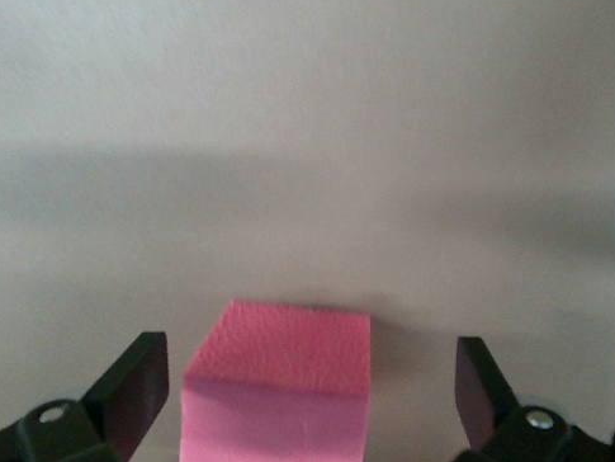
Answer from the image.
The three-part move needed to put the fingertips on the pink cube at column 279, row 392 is 0.4 in left, 0.1 in down and 0.6 in back.
